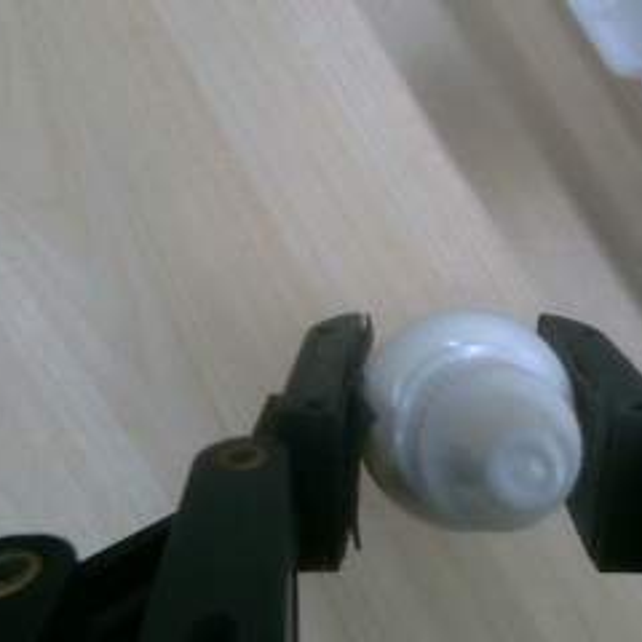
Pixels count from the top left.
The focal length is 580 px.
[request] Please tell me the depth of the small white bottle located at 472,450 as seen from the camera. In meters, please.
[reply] about 0.071 m
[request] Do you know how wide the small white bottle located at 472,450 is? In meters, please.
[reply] about 0.027 m
